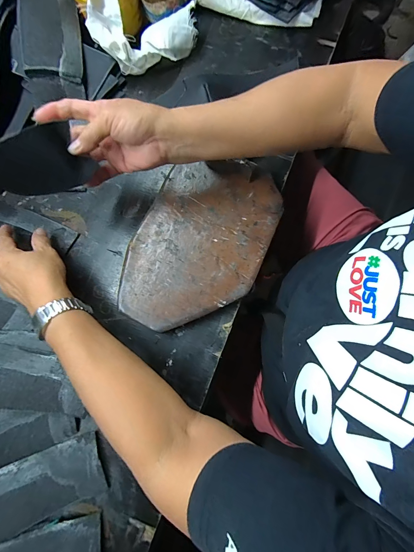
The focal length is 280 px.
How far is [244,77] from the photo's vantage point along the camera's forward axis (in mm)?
434

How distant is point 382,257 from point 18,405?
43.3 cm

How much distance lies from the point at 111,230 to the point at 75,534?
38.0 centimetres

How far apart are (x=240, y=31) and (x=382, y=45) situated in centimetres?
113.9

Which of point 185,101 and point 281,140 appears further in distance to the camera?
point 185,101

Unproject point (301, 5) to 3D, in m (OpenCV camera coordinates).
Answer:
(0.153, -0.430, 0.430)

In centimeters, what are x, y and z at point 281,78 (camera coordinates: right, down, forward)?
(8.2, -21.3, 29.4)

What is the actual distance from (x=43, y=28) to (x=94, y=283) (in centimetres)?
37.8

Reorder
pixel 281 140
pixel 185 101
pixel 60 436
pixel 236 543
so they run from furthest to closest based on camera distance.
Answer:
pixel 185 101 → pixel 60 436 → pixel 281 140 → pixel 236 543

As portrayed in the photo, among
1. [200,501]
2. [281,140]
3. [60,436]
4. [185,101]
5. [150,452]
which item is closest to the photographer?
[200,501]

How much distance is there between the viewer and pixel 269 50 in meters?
0.454

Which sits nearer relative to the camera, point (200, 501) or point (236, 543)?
point (236, 543)

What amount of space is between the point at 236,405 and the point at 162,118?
480 millimetres

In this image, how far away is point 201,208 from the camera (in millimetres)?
389

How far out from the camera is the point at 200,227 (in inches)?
15.09

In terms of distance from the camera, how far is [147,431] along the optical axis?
10.08 inches

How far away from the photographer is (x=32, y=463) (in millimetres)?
353

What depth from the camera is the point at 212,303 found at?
363mm

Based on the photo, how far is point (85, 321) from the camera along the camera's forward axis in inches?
12.26

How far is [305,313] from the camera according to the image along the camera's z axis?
31.0 centimetres

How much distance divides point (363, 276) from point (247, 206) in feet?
0.616

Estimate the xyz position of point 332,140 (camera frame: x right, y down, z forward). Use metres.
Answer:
(0.149, -0.160, 0.319)

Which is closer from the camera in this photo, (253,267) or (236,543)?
(236,543)
